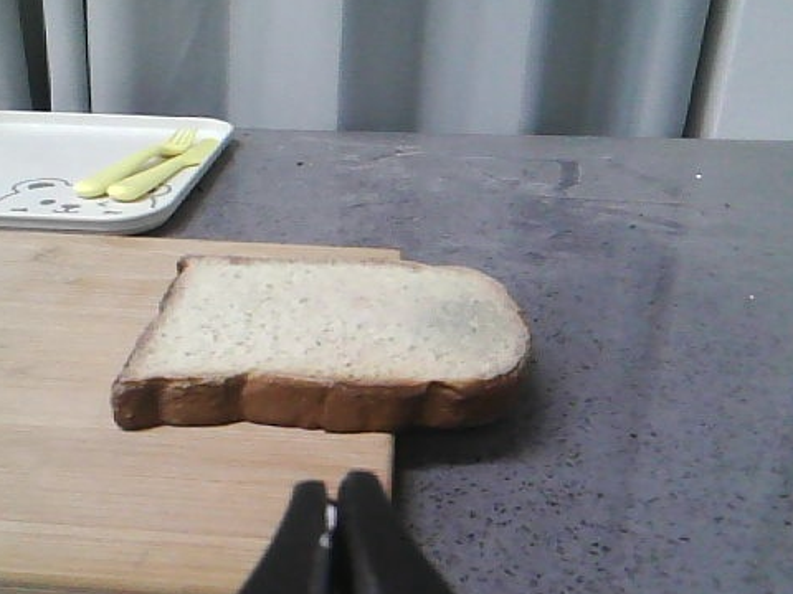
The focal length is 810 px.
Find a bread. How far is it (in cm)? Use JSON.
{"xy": [306, 344], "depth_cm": 28.4}
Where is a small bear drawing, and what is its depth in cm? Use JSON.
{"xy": [33, 195], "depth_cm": 52.7}
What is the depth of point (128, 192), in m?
0.520
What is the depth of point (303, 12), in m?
0.707
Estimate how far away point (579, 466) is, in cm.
27.5
